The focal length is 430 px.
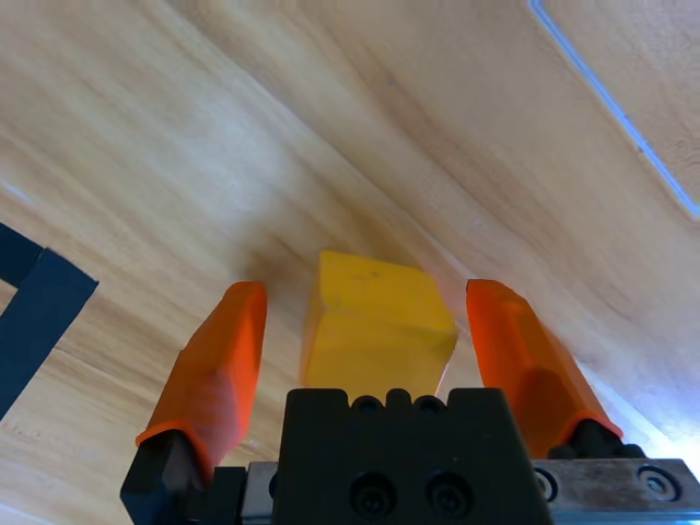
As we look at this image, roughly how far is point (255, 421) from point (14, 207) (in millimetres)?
115

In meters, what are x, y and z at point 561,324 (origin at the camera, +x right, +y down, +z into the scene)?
(0.082, 0.020, 0.165)

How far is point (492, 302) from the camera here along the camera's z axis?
129 millimetres

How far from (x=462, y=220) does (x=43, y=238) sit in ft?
0.456

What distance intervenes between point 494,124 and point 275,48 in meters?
0.069

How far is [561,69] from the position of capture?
12.6cm

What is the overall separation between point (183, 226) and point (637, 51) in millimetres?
149

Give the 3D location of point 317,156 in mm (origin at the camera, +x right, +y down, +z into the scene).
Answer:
(-10, -36, 133)

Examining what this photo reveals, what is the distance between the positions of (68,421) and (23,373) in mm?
27

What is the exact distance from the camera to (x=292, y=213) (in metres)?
0.140

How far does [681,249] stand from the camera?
15.4cm

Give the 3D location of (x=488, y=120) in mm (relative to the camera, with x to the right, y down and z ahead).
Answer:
(43, -46, 131)

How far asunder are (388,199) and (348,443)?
0.286 feet

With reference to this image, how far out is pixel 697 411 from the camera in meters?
0.191

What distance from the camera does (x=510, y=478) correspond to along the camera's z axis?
0.217 feet

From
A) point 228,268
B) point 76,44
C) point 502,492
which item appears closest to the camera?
point 502,492

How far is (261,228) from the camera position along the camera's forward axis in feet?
0.466

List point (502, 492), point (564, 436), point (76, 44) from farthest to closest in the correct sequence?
point (76, 44) > point (564, 436) > point (502, 492)

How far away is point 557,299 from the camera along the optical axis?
0.526 feet

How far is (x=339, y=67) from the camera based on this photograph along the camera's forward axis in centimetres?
12.2

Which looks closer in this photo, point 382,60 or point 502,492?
point 502,492

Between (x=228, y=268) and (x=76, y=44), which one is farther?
(x=228, y=268)
